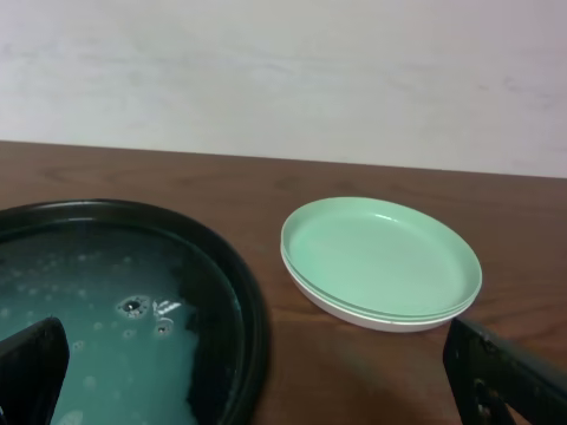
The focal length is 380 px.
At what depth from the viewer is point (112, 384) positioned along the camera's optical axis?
252mm

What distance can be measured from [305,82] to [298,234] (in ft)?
0.86

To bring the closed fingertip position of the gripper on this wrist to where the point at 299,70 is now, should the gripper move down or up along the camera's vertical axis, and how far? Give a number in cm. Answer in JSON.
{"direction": "up", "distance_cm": 23.8}

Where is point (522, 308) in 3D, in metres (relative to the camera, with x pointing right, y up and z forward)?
(0.214, -0.087, 0.364)

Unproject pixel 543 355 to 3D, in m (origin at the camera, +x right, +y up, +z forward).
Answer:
(0.204, -0.113, 0.319)

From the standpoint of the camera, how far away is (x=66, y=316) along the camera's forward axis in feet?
0.97

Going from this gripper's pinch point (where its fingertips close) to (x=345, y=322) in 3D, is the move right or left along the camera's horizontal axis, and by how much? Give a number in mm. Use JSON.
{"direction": "right", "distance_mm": 60}

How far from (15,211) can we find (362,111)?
1.553ft

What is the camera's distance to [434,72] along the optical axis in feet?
1.83

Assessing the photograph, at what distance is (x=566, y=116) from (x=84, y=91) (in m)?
0.71

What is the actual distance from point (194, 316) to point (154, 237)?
12.3 cm

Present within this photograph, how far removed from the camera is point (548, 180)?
2.045 ft

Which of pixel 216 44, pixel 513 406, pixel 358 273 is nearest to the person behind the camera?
pixel 513 406

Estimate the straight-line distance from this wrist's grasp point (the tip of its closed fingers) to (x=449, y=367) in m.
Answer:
0.05

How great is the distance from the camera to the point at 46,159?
0.55 m

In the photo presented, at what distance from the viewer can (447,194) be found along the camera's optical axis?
1.823ft

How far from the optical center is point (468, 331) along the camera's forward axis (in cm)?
9.0

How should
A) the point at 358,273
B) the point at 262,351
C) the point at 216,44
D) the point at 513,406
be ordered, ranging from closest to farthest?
the point at 513,406, the point at 262,351, the point at 358,273, the point at 216,44

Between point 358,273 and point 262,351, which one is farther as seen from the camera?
point 358,273

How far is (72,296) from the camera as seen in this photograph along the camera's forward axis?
0.31m

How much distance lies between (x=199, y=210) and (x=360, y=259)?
0.20 m

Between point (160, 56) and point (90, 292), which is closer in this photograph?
point (90, 292)

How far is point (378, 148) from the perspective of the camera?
61.3cm

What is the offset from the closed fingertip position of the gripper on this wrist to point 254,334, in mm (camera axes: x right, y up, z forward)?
(-14, -58, 195)

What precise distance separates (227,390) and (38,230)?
277 millimetres

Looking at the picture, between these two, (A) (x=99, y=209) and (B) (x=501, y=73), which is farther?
(B) (x=501, y=73)

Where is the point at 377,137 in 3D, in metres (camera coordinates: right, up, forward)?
(0.143, 0.116, 0.604)
